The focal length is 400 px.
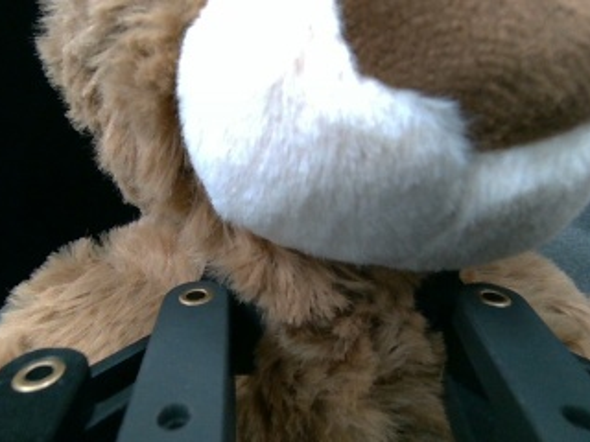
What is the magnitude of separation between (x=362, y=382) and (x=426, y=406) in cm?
1.4

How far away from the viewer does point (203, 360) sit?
6.0 centimetres

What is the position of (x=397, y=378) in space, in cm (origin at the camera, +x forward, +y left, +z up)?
(8.1, -2.1, -3.2)

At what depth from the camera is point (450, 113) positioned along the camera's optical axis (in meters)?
0.05

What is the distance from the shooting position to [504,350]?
63 millimetres

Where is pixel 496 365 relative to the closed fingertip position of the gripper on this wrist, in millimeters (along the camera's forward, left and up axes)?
(-52, -23, -15)

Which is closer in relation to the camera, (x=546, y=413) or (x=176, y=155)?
(x=546, y=413)

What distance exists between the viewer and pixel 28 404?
0.05m

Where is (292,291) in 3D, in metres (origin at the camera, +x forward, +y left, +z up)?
(0.076, 0.001, -0.013)

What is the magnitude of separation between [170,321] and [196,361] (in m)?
0.01

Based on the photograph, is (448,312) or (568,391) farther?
(448,312)

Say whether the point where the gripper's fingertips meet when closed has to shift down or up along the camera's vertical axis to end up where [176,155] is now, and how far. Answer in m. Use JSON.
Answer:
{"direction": "up", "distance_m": 0.019}

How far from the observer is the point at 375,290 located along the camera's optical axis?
8.0 centimetres

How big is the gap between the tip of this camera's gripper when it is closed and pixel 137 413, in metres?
0.07

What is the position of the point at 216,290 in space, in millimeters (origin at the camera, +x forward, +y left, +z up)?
(78, 15, -13)

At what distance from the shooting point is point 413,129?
5.5 centimetres

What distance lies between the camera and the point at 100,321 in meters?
0.09

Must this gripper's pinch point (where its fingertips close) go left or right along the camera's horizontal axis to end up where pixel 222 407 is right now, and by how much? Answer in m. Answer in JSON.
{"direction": "left", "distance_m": 0.017}

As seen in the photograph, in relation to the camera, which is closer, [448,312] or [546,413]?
[546,413]

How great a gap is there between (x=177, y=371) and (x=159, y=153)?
4.1cm

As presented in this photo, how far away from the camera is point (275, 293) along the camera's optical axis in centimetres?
7.6

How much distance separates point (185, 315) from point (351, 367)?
3.3 centimetres

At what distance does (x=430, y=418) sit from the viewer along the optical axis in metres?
0.08
